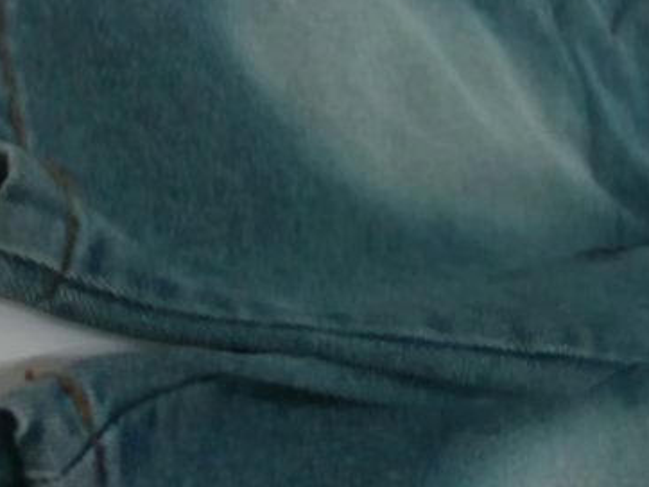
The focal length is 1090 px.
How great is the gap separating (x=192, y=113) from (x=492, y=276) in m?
0.104

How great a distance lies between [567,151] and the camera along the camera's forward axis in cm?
37.5

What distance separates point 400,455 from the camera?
0.803ft

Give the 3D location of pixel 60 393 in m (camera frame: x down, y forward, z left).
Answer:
(0.024, 0.175, 0.042)

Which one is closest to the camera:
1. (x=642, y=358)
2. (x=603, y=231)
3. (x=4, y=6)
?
(x=4, y=6)

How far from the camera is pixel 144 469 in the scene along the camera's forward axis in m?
0.192

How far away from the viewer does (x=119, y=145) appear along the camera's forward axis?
0.744 feet

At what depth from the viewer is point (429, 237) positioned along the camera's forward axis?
29.6cm

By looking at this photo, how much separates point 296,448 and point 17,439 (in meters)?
0.070

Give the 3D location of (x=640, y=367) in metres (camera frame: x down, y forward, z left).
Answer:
(0.038, 0.336, -0.096)

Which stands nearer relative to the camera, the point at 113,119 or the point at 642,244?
the point at 113,119

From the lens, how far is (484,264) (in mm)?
311

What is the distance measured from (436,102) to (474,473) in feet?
0.383

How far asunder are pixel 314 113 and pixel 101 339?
98mm

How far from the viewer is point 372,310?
24.8 centimetres

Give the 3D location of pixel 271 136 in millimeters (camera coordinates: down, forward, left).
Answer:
(-26, 264, 13)

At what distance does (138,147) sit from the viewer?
231 mm

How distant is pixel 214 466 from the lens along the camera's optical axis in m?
0.206

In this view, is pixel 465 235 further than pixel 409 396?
Yes

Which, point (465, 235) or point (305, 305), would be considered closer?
point (305, 305)

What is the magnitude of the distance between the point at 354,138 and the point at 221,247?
2.64 inches

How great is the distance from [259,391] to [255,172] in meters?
0.058

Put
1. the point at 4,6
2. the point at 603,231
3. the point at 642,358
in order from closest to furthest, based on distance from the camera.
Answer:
the point at 4,6, the point at 642,358, the point at 603,231
